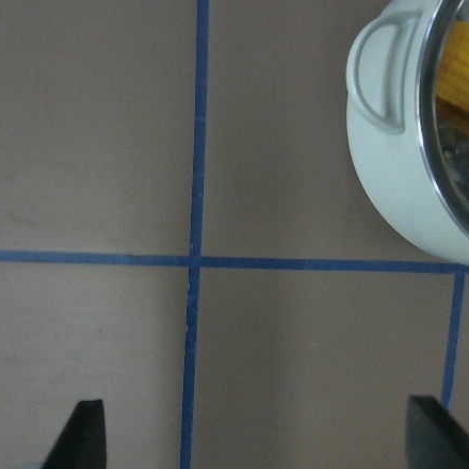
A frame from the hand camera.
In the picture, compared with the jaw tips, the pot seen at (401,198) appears higher.
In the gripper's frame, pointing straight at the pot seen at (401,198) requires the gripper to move up.
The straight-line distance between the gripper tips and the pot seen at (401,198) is 9.0 inches.
